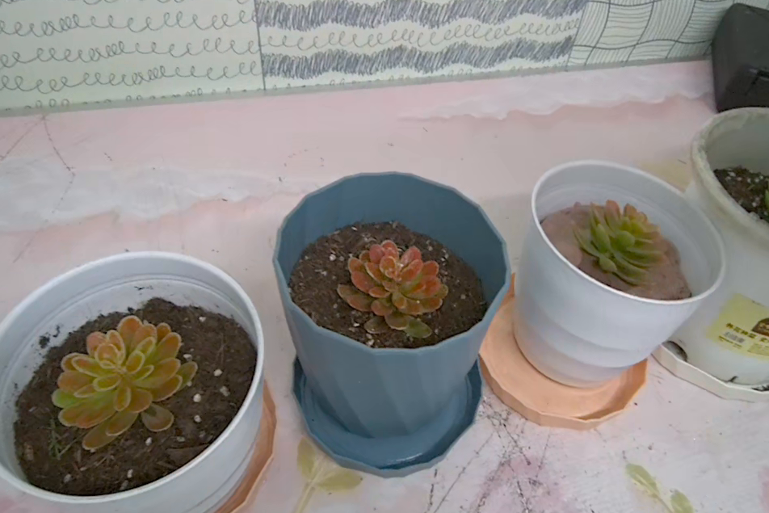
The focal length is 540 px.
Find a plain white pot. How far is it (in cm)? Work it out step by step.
Location: (586, 328)
Edge pixels: (531, 203), (667, 337)
Apparent size = √((667 − 531)² + (337 − 203)²) = 191 px
Physical size ≈ 12.1 cm
Depth = focal length × physical size ÷ apparent size = 540 × 12.1 ÷ 191 = 34.2 cm
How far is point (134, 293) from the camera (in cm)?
31.5
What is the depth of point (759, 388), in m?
0.43
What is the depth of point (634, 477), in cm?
37.9
